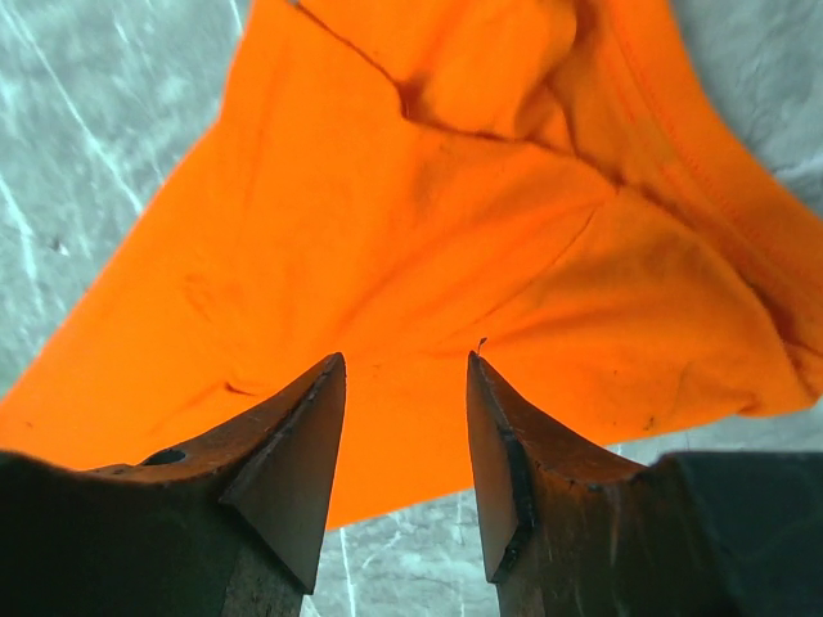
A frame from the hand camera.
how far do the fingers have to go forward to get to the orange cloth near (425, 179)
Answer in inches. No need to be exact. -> 3 in
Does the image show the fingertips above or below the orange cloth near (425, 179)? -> below
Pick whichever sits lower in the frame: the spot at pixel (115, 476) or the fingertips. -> the spot at pixel (115, 476)
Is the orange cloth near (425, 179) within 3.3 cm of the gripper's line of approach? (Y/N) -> Y
